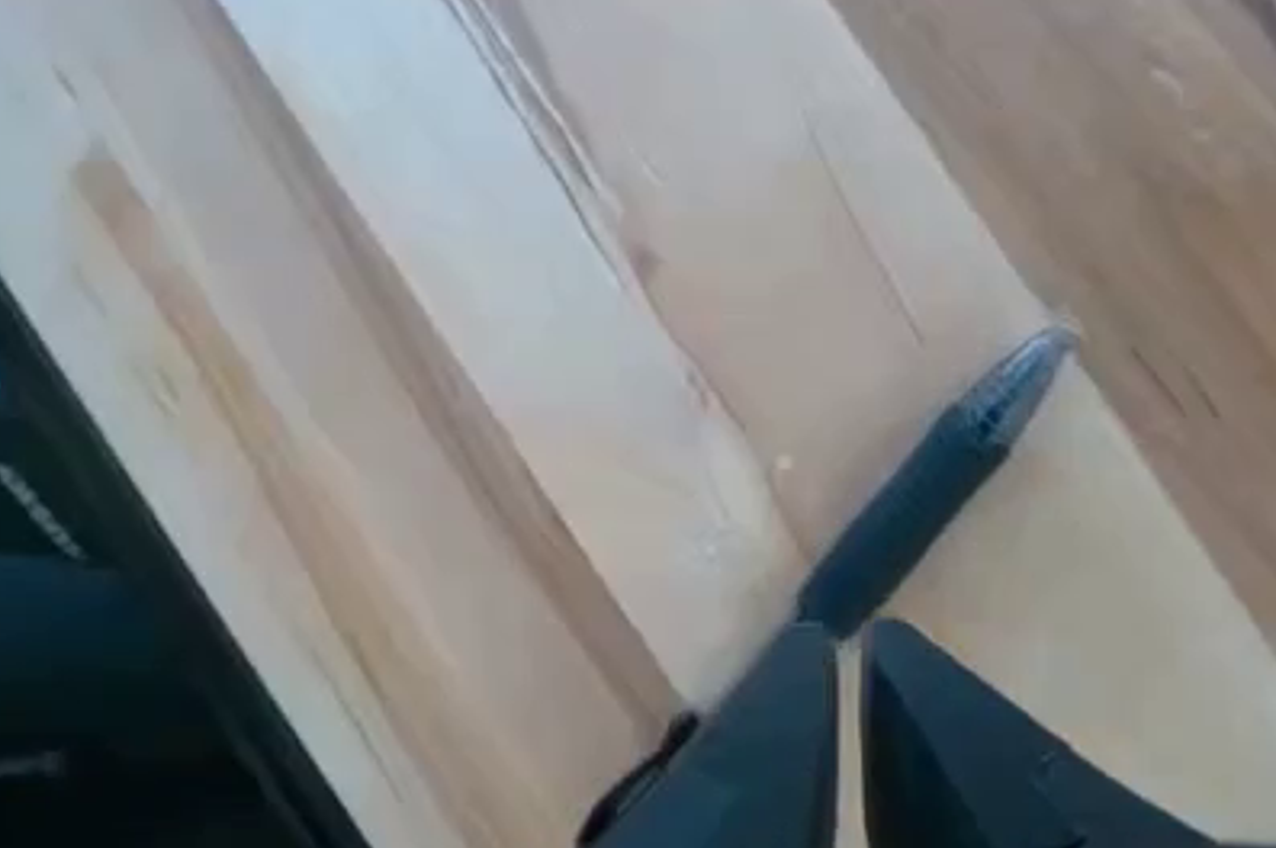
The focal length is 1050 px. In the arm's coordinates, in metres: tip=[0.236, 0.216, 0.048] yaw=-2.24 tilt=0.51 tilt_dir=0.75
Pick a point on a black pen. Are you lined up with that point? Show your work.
Black pen: pixel (959, 454)
Going straight down, the gripper lands at: (987, 528)
Gap right in the picture ≈ -0.003 m
Gap up in the picture ≈ 0.012 m
Picture right, in the arm's axes = (cos(yaw), sin(yaw)) = (cos(-2.24), sin(-2.24)) = (-0.620, -0.784)
Picture up, in the arm's axes = (-sin(yaw), cos(yaw)) = (0.784, -0.620)
Move = gap right · picture right + gap up · picture up = -0.003 · (-0.620, -0.784) + 0.012 · (0.784, -0.620) = (0.011, -0.005) m
New position = tip + move = (0.236, 0.216) + (0.011, -0.005) = (0.247, 0.211) m
Length of the move = √(0.011² + (-0.005)²) = 0.012 m
Lined up (within 0.02 m)? 0.012 < 0.02, so yes
